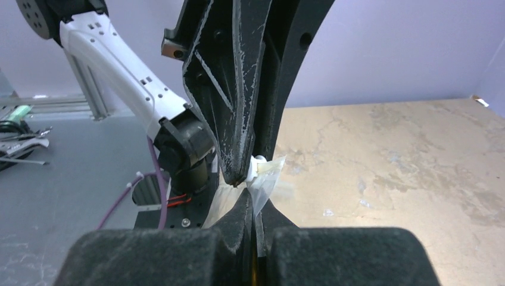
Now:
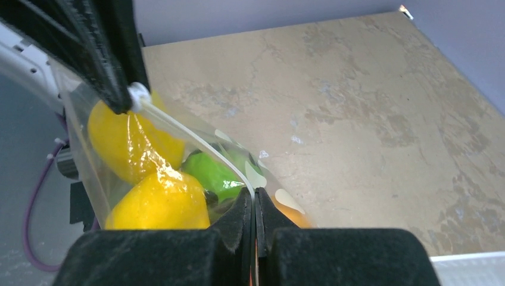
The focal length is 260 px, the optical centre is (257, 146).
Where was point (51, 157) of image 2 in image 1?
[130, 185]
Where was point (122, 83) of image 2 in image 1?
moved
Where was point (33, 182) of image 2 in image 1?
[108, 205]
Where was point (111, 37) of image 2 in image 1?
moved
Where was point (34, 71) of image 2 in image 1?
[146, 101]
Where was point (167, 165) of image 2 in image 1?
hidden
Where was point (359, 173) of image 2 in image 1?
[445, 249]
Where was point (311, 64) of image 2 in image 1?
[378, 136]
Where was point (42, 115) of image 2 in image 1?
[132, 154]
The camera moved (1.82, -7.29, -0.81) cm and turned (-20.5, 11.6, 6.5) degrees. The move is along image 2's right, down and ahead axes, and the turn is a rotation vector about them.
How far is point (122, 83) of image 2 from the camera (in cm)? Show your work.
In image 1: it moved, so can't triangulate
Depth by eye ≈ 13.0 cm
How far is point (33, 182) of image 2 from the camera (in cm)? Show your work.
In image 1: (108, 205)
Lens distortion: small
With the camera's turn undone = (108, 205) rotated by (20.5, -11.6, -6.5) degrees = (37, 134)
Shift in y = 134 - 182 = -48 px
Pixels from centre = 134 - 146 = -12 px
Depth = (focal length * move down - pixels from centre * move ahead) / shift = (260 * (-7.29) - (-12) * (-0.81)) / (-48) = (-1895.4 - 9.72) / (-48) = -1905.12 / (-48) = 39.7 cm
